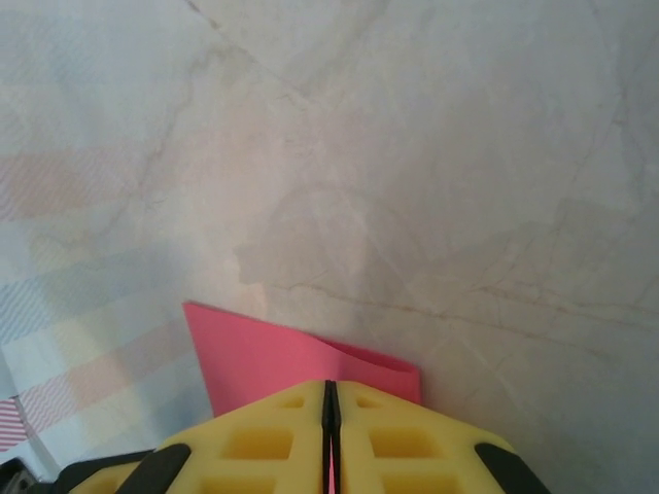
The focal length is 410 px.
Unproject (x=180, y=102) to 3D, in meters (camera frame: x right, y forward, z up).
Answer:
(-0.039, 0.110, 0.040)

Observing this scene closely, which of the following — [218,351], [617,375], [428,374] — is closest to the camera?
[617,375]

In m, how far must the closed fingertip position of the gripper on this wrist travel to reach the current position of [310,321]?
0.020

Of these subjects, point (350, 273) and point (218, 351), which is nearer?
point (350, 273)

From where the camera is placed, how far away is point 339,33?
7.3 centimetres

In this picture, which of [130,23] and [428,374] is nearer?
[428,374]

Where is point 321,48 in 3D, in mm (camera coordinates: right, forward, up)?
(-1, 76, 38)

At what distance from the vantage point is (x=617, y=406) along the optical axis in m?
0.061

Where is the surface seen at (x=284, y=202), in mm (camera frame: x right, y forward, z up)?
(-9, 96, 11)

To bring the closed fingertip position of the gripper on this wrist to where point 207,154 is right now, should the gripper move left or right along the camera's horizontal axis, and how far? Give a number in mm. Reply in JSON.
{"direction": "left", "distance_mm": 33}

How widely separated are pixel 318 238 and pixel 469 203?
0.117 ft

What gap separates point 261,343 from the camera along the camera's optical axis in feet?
0.393

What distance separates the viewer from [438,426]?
0.221 feet

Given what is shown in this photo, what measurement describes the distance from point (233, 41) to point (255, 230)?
4.5 cm

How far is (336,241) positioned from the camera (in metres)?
0.089

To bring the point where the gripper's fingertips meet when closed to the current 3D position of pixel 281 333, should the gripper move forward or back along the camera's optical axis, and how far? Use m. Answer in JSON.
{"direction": "forward", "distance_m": 0.018}

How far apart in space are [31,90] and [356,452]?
208 millimetres

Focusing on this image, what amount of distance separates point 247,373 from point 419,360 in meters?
0.068

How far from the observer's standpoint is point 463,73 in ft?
0.201

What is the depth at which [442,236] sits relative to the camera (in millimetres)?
72

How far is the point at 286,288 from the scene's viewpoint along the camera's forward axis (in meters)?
0.105

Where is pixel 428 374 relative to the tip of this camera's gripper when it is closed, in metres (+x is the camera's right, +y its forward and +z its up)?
(0.020, -0.010, 0.009)

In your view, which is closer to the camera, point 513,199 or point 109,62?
point 513,199

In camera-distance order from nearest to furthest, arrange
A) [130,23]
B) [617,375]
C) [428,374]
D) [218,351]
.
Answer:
[617,375] → [428,374] → [130,23] → [218,351]

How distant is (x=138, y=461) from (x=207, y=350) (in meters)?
0.052

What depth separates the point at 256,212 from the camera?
0.339ft

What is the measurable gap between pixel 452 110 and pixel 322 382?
59 mm
